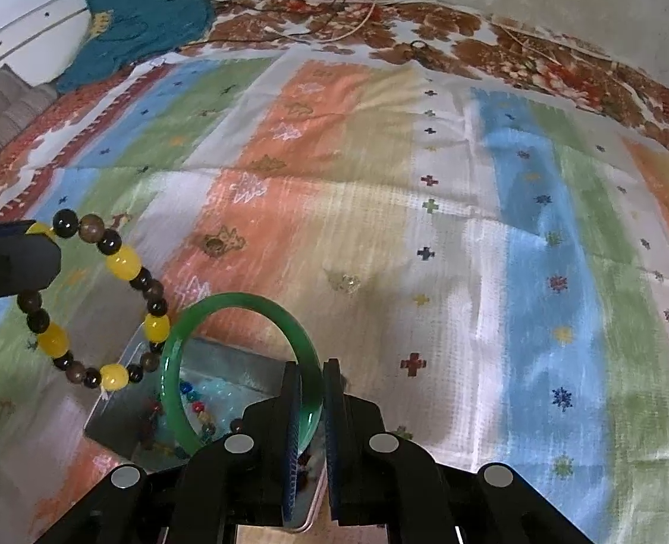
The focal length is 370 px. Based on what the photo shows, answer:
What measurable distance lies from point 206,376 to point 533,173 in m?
0.454

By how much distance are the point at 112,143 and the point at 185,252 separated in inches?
12.05

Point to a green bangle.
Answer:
[223,305]

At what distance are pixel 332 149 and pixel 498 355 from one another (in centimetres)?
30.8

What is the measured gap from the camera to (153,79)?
0.616 m

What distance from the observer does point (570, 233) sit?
35.8cm

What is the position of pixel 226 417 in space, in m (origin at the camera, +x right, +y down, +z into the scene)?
(-0.076, 0.103, 0.237)

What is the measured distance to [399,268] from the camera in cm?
33.1

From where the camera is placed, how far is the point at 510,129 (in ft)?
1.624

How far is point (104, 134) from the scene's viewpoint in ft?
1.617

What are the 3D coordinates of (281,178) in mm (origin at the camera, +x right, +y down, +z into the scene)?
(-56, -101, 381)

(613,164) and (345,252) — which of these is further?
(613,164)

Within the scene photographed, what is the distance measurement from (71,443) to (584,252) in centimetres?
53.0

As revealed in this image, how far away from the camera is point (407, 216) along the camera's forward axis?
0.364 m

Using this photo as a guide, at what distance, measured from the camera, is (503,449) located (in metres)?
0.226

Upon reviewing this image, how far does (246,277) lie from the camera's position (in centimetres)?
32.4

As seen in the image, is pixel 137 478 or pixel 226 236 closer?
pixel 137 478

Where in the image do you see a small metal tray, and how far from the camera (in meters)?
(223, 359), 0.229 meters

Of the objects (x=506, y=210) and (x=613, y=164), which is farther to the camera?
(x=613, y=164)
